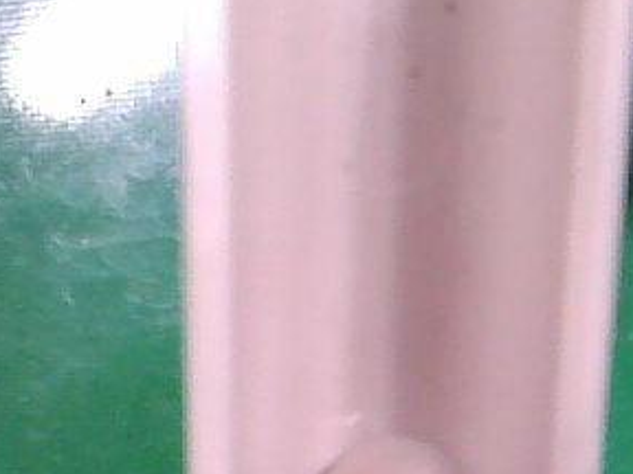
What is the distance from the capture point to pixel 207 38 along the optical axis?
9.8cm

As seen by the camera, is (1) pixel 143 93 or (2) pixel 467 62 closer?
(2) pixel 467 62

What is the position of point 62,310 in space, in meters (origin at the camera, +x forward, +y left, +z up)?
(0.195, 0.045, -0.013)

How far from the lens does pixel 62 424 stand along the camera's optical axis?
8.18 inches

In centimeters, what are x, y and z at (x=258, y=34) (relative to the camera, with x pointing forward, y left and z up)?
(9.8, 0.5, 1.8)

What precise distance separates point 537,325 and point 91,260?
0.109 meters

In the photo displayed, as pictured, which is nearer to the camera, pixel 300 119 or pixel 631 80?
pixel 300 119

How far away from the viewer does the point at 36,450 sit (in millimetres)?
212

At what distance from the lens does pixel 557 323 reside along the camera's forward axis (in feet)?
0.311

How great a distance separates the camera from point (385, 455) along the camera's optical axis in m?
0.103

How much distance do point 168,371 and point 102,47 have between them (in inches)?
2.45

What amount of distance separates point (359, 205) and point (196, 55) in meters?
0.021

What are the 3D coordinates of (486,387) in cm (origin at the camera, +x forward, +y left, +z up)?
(10.1, -1.6, -1.4)

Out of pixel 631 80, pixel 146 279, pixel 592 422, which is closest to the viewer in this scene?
pixel 592 422

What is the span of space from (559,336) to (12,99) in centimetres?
10.8

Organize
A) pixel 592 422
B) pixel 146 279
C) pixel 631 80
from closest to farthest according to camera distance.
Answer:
1. pixel 592 422
2. pixel 631 80
3. pixel 146 279

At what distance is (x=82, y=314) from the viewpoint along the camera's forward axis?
19.5cm

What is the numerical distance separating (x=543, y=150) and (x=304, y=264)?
2.5 cm

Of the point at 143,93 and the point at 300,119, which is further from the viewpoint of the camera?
the point at 143,93

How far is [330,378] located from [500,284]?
1.9 cm

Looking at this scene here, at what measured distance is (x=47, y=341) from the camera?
0.198 meters

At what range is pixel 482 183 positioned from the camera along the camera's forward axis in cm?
10.5

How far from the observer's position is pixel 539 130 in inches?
3.96
